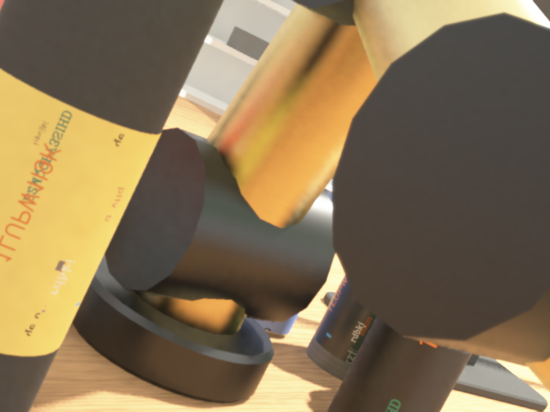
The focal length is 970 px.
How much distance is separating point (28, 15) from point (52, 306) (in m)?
0.130

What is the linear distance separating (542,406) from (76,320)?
0.559m

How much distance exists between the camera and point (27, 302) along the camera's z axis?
43.2 cm

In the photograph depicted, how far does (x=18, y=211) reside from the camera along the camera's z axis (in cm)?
41.7

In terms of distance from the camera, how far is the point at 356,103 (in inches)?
22.34

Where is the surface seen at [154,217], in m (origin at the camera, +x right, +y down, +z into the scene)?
(-0.074, 0.007, 0.595)

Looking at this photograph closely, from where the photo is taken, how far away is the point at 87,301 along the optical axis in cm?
60.4

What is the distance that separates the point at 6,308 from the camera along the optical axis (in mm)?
428

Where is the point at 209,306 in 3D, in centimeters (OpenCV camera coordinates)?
(-4.1, 6.3, 60.7)

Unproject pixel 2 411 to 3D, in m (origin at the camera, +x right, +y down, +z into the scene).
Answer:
(-0.125, 0.095, 0.450)

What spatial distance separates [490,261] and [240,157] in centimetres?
31.7

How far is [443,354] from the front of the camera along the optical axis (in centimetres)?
62.5

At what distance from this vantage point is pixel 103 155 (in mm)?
422

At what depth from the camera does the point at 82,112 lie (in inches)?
16.18

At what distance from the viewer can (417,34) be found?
40.6 centimetres

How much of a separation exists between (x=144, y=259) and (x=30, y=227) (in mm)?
175

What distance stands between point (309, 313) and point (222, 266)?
35.2cm
